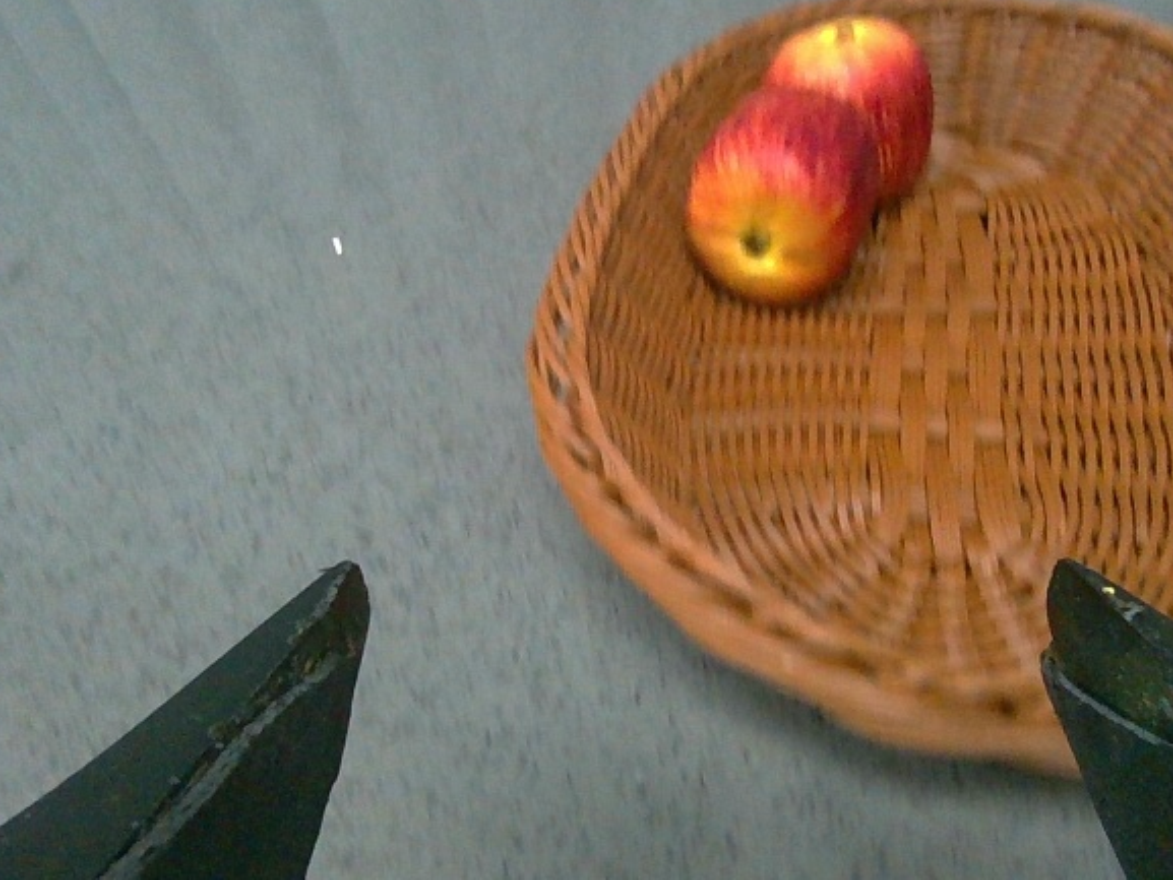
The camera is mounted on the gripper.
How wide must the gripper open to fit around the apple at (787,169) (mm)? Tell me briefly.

I'd put it at 63 millimeters.

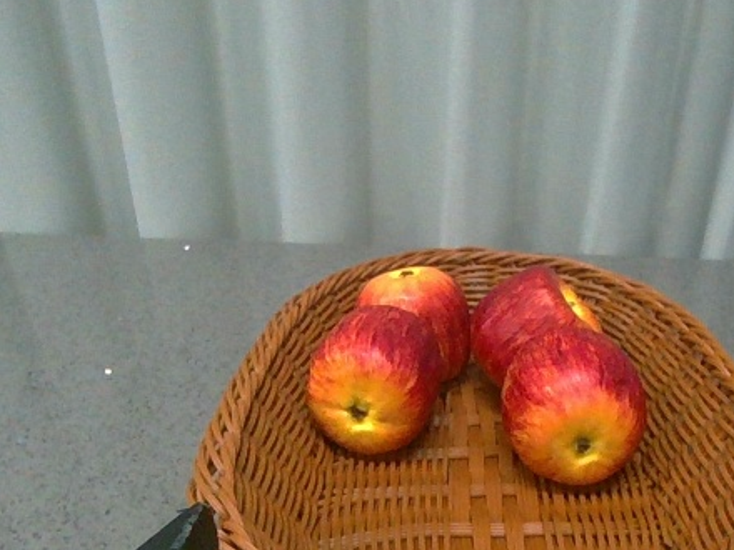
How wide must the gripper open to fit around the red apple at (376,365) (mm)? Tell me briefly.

I'd put it at 62 millimeters.

